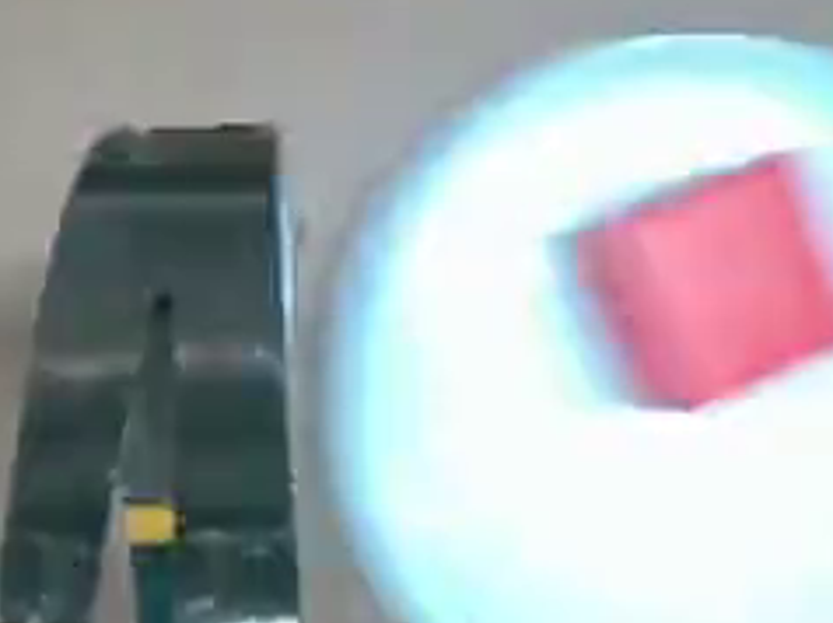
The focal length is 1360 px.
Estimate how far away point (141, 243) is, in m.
0.131
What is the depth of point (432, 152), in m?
0.353
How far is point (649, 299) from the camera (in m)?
0.324
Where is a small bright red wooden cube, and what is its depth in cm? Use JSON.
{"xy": [712, 285], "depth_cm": 31.4}
